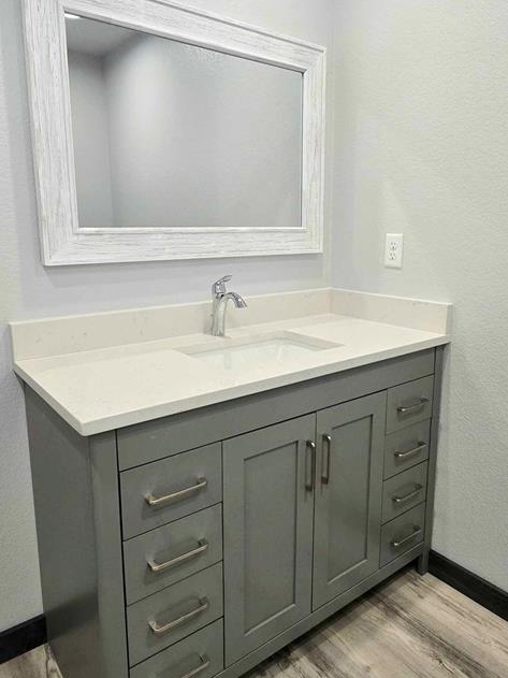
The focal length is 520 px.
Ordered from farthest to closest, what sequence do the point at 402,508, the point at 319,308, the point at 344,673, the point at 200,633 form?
the point at 319,308, the point at 402,508, the point at 344,673, the point at 200,633

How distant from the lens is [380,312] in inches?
75.4

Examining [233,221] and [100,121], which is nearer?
[100,121]

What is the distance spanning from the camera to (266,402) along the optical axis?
1271mm

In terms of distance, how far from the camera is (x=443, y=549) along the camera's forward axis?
1.84m

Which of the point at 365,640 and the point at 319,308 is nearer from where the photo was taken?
the point at 365,640

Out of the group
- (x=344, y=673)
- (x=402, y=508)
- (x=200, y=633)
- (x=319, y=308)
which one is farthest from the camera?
(x=319, y=308)

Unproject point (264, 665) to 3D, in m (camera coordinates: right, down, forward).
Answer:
(0.03, 0.92, 1.49)

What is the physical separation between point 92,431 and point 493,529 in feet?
4.43

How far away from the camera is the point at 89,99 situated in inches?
55.0

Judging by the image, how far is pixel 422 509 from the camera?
1.82 m

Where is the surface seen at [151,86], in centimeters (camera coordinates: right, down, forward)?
(-30, -75, 151)

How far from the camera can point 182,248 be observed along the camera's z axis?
164 cm

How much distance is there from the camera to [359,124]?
6.15ft

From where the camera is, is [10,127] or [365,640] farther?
[365,640]

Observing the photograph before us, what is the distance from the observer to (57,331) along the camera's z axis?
4.73 feet

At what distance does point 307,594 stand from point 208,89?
61.1 inches

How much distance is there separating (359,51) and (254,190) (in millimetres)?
644

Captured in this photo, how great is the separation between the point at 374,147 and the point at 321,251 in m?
0.43

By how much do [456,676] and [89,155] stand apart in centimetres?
176

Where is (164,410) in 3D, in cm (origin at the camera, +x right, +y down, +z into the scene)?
(-18, 15, 107)

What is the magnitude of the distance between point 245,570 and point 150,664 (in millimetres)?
287

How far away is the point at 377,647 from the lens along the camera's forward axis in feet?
5.11
